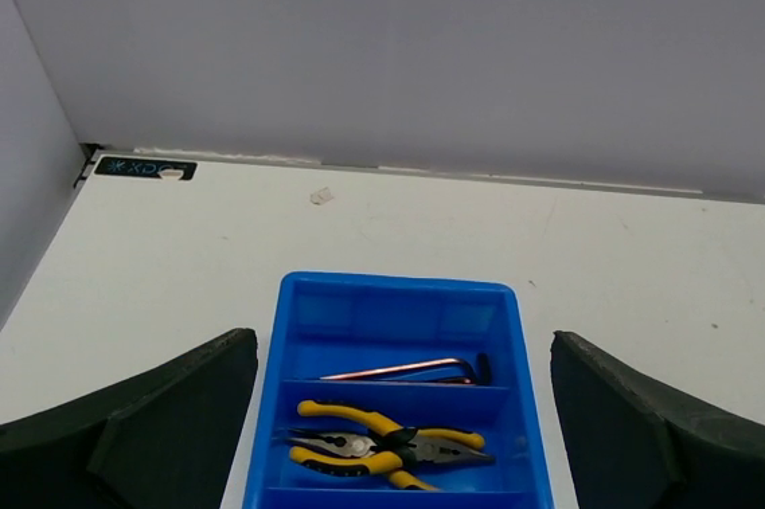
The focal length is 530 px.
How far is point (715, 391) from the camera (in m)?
0.52
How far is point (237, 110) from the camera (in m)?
0.63
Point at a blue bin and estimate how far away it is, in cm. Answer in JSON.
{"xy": [399, 284], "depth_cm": 44.6}
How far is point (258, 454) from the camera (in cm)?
33.9
